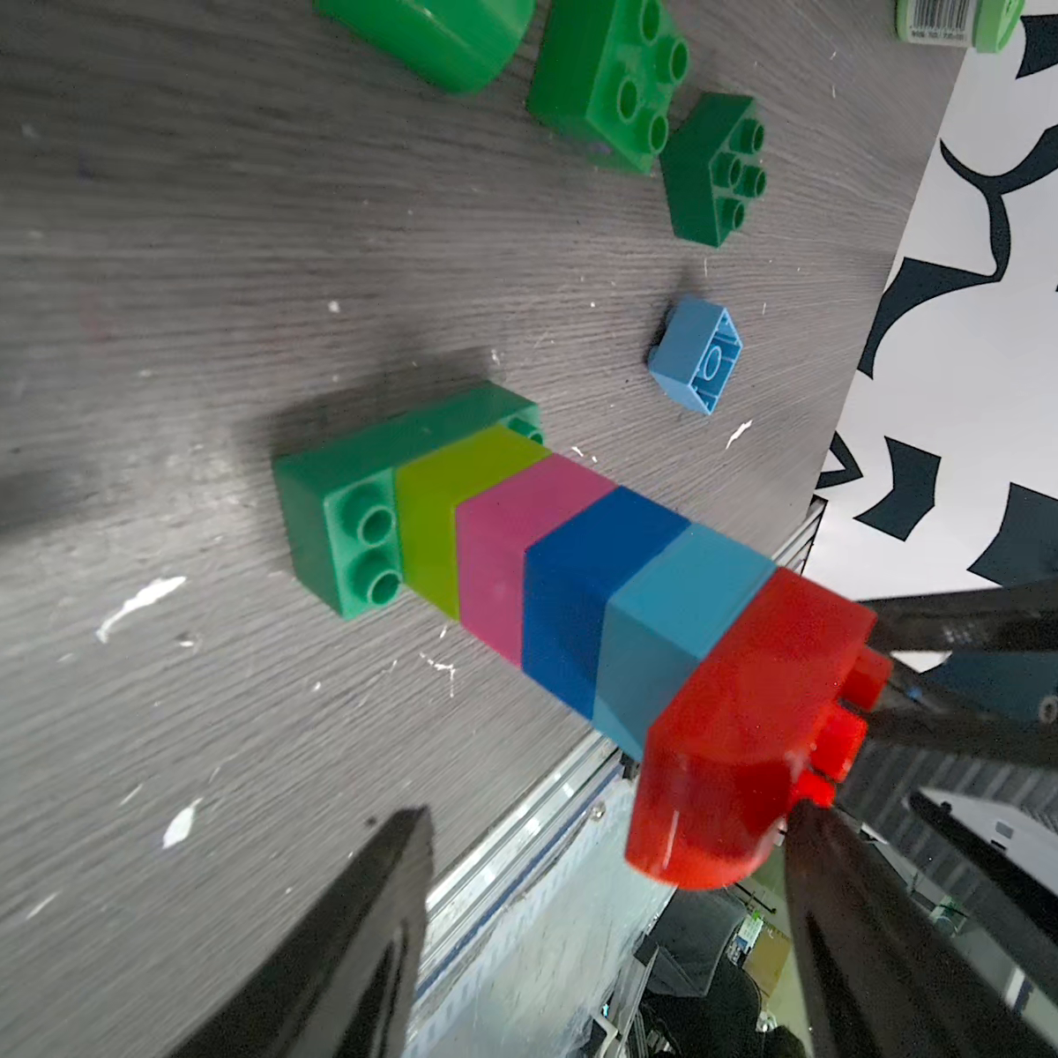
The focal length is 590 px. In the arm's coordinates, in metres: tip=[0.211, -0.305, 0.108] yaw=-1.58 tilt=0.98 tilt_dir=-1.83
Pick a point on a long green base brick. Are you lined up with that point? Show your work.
Long green base brick: pixel (337, 479)
Where the gripper would land if lowered straight down: (603, 844)
Error right in the picture ~ 0.015 m, ignoring height (the point only appears left of the landing spot because of the viewpoint)
Error up in the picture ~ 0.028 m
Picture right, in the arm's axes = (cos(yaw), sin(yaw)) = (cos(-1.58), sin(-1.58)) = (-0.009, -1.000)
Picture up, in the arm's axes = (-sin(yaw), cos(yaw)) = (1.000, -0.009)
Move = error right * picture right + error up * picture up = 0.015 * (-0.009, -1.000) + 0.028 * (1.000, -0.009) = (0.028, -0.015) m
New position = tip + move = (0.211, -0.305) + (0.028, -0.015) = (0.239, -0.320) m
Length of the move = sqrt(0.028**2 + (-0.015)**2) = 0.032 m
Lined up (within 0.02 m)? 0.032 >= 0.02, so no
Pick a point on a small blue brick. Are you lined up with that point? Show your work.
Small blue brick: pixel (584, 560)
Where the gripper would land if lowered straight down: (603, 844)
Error right in the picture ~ 0.027 m, ignoring height (the point only appears left of the landing spot because of the viewpoint)
Error up in the picture ~ 0.026 m
Picture right, in the arm's axes = (cos(yaw), sin(yaw)) = (cos(-1.58), sin(-1.58)) = (-0.009, -1.000)
Picture up, in the arm's axes = (-sin(yaw), cos(yaw)) = (1.000, -0.009)
Move = error right * picture right + error up * picture up = 0.027 * (-0.009, -1.000) + 0.026 * (1.000, -0.009) = (0.026, -0.027) m
New position = tip + move = (0.211, -0.305) + (0.026, -0.027) = (0.237, -0.332) m
Length of the move = sqrt(0.026**2 + (-0.027)**2) = 0.037 m
Lined up (within 0.02 m)? 0.037 >= 0.02, so no
